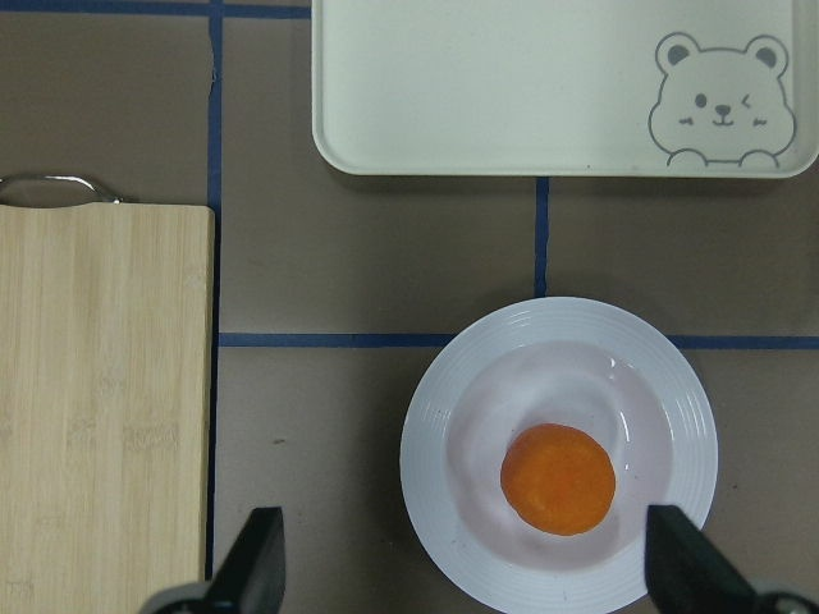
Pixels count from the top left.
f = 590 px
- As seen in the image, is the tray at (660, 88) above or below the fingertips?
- above
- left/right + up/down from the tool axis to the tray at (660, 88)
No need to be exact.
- right: 19 centimeters; up: 20 centimeters
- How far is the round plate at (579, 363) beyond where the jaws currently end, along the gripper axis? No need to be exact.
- about 29 centimeters
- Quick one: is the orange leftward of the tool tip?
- nope
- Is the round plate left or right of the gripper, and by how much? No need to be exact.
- right: 11 centimeters
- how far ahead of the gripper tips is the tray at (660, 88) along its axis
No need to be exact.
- about 35 centimeters
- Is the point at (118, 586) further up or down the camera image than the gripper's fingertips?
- down
